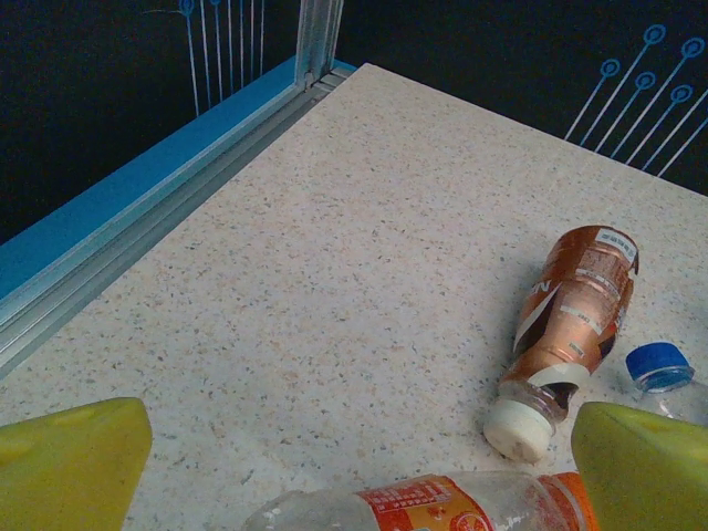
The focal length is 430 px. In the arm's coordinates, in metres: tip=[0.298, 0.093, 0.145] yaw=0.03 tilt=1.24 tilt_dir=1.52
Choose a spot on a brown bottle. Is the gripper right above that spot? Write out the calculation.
Brown bottle: pixel (575, 315)
Going straight down, the gripper lands at: (310, 515)
Error right in the picture ≈ 0.144 m
Error up in the picture ≈ 0.110 m
Picture right, in the arm's axes = (cos(yaw), sin(yaw)) = (cos(0.03), sin(0.03)) = (1.000, 0.030)
Picture up, in the arm's axes = (-sin(yaw), cos(yaw)) = (-0.030, 1.000)
Move = error right * picture right + error up * picture up = 0.144 * (1.000, 0.030) + 0.110 * (-0.030, 1.000) = (0.141, 0.114) m
Goal = tip + move = (0.298, 0.093) + (0.141, 0.114) = (0.439, 0.207) m
Distance to move = sqrt(0.141^2 + 0.114^2) = 0.181 m
Lined up (within 0.02 m)? 0.181 >= 0.02, so no
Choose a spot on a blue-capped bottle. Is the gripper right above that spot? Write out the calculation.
Blue-capped bottle: pixel (660, 367)
Going straight down, the gripper lands at: (310, 515)
Error right in the picture ≈ 0.199 m
Error up in the picture ≈ 0.089 m
Picture right, in the arm's axes = (cos(yaw), sin(yaw)) = (cos(0.03), sin(0.03)) = (1.000, 0.030)
Picture up, in the arm's axes = (-sin(yaw), cos(yaw)) = (-0.030, 1.000)
Move = error right * picture right + error up * picture up = 0.199 * (1.000, 0.030) + 0.089 * (-0.030, 1.000) = (0.196, 0.095) m
Goal = tip + move = (0.298, 0.093) + (0.196, 0.095) = (0.494, 0.188) m
Distance to move = sqrt(0.196^2 + 0.095^2) = 0.218 m
Lined up (within 0.02 m)? 0.218 >= 0.02, so no
